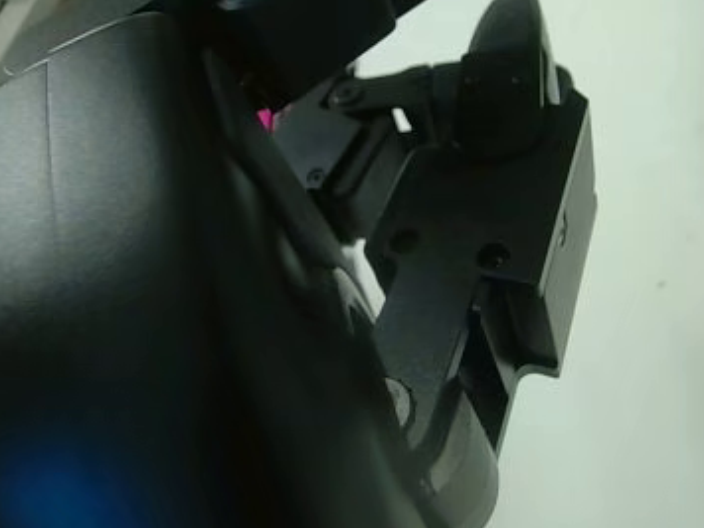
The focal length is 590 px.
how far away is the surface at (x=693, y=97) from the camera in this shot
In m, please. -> 0.176 meters
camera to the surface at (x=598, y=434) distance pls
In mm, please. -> 266 millimeters
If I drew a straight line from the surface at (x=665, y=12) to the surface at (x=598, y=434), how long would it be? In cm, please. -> 17.9 centimeters
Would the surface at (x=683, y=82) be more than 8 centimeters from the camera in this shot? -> yes
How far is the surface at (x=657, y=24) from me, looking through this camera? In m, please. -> 0.187 meters
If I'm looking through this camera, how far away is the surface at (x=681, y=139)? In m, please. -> 0.185 meters
